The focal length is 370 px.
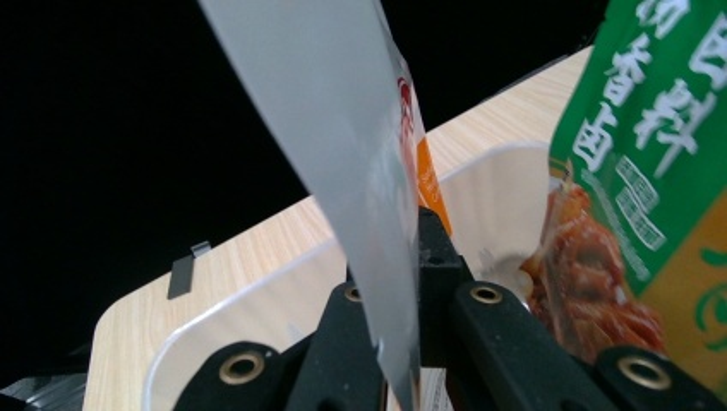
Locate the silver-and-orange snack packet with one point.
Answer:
(360,172)

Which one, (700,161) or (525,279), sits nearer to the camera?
(700,161)

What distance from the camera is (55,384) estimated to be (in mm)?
1083

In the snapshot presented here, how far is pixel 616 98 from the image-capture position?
14.6 centimetres

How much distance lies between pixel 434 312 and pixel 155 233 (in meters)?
0.884

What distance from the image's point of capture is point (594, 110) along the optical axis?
158mm

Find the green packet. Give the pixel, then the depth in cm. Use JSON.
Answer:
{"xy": [643, 172], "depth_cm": 12.7}

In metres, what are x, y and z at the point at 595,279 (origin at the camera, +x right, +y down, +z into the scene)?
(0.094, 0.030, 0.149)

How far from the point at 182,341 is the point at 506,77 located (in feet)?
3.520

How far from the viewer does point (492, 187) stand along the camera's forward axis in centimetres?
22.7

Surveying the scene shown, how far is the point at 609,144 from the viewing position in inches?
5.83

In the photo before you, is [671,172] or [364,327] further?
[671,172]

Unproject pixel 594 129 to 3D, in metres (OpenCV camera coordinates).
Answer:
(0.099, -0.033, 0.158)

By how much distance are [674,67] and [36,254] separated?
101.3 cm

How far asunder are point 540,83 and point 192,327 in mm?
392

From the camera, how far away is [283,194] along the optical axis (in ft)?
2.901

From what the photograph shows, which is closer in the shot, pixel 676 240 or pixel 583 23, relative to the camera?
pixel 676 240

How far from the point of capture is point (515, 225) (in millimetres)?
251

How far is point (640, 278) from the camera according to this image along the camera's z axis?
12.4 centimetres
